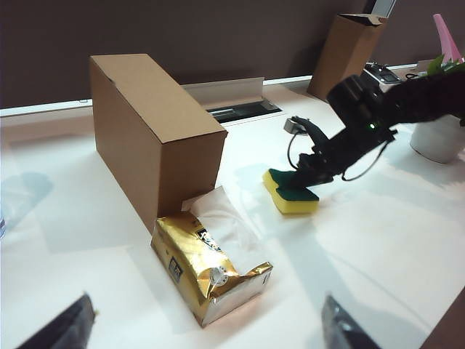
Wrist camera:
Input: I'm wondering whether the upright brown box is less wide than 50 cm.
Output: yes
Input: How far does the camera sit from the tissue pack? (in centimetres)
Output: about 38.6 cm
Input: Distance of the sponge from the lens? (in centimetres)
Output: about 57.7 cm
